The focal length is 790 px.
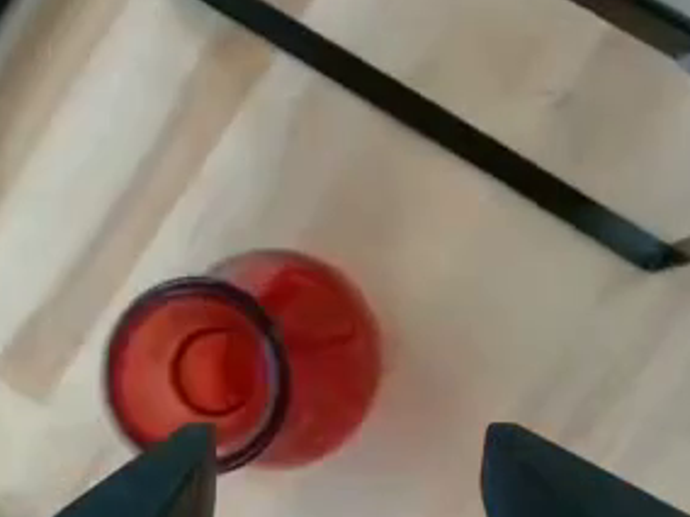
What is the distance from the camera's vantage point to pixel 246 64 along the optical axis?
0.28 metres

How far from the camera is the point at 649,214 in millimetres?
256

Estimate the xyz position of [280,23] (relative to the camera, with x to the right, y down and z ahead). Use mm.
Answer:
(-23, -80, 275)

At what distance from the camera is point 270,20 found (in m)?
0.28

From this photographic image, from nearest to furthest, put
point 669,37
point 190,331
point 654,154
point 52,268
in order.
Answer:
1. point 669,37
2. point 190,331
3. point 654,154
4. point 52,268

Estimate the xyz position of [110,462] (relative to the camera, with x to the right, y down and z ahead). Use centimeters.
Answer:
(-8.4, 7.3, 27.2)

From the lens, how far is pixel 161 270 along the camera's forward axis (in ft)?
0.90

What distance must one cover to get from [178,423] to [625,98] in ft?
0.58

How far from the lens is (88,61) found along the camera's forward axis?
0.28 meters

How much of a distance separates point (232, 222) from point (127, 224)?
1.52 inches

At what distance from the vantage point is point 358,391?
23.9 centimetres

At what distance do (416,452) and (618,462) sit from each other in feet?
0.21

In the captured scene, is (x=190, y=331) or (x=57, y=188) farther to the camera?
(x=57, y=188)

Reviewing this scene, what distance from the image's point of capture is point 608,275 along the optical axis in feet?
0.84

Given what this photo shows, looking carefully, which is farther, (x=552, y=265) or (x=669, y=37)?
(x=552, y=265)

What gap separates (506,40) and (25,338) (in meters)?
0.20

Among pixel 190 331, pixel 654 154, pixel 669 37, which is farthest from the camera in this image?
pixel 654 154

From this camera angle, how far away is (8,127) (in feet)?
0.94

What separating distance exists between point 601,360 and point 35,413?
0.20 metres

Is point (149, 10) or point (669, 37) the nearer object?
point (669, 37)

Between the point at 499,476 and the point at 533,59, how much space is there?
0.636ft

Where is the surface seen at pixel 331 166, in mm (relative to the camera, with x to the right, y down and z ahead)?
(-5, -31, 270)

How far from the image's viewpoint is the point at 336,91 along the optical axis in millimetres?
272
